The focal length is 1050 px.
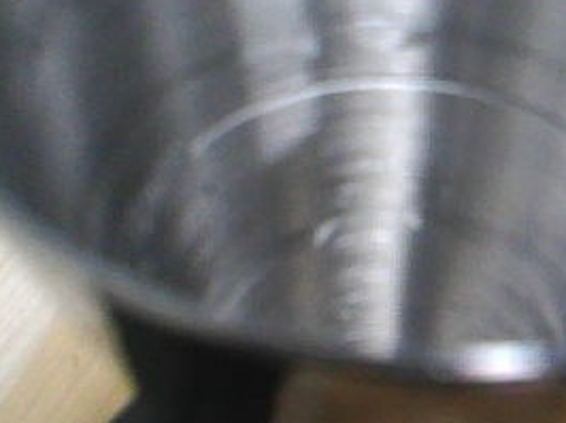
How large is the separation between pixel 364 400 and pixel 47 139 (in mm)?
25

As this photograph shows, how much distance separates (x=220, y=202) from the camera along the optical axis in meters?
0.082

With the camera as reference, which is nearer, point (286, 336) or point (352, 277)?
point (286, 336)

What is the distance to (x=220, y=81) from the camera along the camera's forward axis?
7.1 cm

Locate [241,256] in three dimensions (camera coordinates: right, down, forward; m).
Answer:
(-0.003, 0.004, 0.090)

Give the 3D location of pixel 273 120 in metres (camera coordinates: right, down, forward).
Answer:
(-0.001, -0.007, 0.077)

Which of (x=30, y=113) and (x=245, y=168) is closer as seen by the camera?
(x=30, y=113)

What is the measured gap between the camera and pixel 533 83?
2.96 inches

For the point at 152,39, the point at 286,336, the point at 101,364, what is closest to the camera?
the point at 286,336

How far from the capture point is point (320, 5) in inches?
2.74

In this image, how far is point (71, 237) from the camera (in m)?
0.063

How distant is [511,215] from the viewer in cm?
9.3

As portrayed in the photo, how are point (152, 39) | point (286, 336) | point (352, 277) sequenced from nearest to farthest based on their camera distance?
point (286, 336)
point (152, 39)
point (352, 277)

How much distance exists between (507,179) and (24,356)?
0.357 feet

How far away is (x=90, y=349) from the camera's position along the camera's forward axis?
0.174m

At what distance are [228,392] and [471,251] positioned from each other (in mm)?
71

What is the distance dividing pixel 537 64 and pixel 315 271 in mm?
49

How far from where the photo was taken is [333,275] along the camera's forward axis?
0.389ft

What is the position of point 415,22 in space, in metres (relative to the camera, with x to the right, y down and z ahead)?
(0.009, -0.013, 0.072)

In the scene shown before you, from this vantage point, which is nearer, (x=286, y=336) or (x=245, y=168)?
(x=286, y=336)

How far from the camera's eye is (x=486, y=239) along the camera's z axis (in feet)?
0.369
